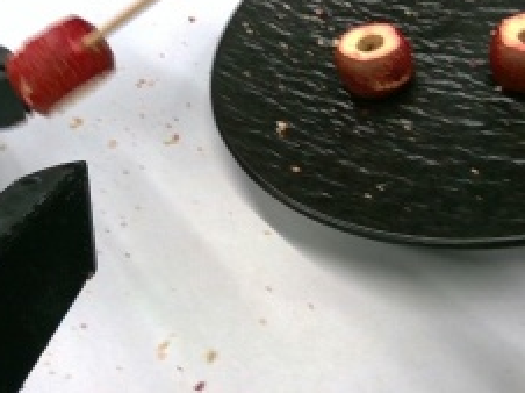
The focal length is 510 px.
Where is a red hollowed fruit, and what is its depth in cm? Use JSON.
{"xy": [375, 61], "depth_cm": 18.9}
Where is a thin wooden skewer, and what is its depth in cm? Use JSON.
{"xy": [91, 40], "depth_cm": 14.7}
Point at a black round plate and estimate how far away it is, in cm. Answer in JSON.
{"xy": [426, 166], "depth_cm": 17.0}
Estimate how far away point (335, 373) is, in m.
0.150
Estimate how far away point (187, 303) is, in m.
0.183
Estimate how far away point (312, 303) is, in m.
0.167
